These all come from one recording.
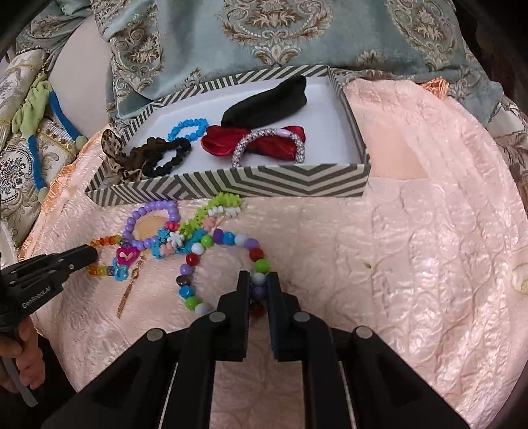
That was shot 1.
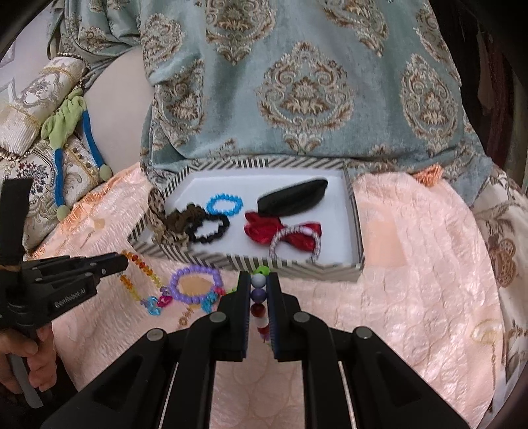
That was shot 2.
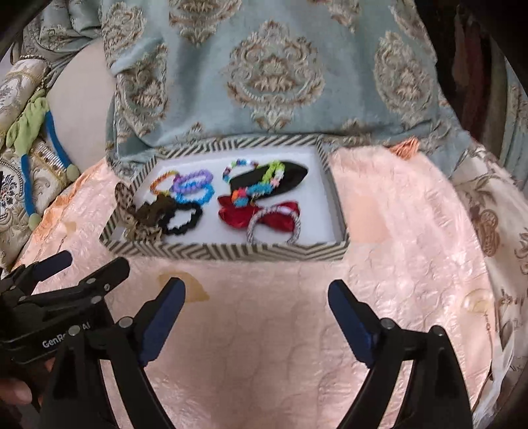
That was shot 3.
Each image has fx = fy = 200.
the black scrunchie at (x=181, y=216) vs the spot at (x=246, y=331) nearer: The spot at (x=246, y=331).
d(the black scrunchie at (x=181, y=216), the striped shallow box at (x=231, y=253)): 12 cm.
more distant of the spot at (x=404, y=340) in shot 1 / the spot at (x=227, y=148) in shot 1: The spot at (x=227, y=148) in shot 1.
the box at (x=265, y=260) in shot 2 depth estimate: 21 cm.
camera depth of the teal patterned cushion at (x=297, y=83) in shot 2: 34 cm.
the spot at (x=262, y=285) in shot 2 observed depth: 12 cm.
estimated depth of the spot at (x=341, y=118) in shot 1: 19 cm.
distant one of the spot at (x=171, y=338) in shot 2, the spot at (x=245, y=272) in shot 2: The spot at (x=245, y=272) in shot 2.
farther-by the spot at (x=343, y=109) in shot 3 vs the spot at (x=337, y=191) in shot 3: 9 cm.
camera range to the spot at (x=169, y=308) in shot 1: 13 cm.
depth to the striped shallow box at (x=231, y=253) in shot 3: 21 cm.
